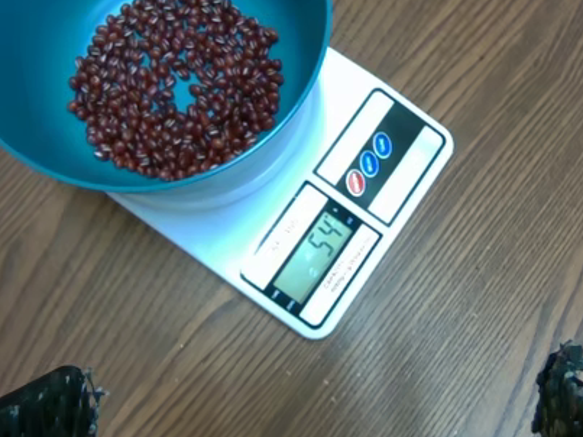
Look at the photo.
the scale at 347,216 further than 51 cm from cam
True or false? false
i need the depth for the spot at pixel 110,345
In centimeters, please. 28.2 cm or so.
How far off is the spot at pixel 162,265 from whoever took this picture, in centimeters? Roughly 29.0 cm from the viewpoint.
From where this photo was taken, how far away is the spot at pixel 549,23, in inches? The camera is 12.4 in from the spot at pixel 549,23.
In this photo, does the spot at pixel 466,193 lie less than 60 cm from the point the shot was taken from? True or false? true
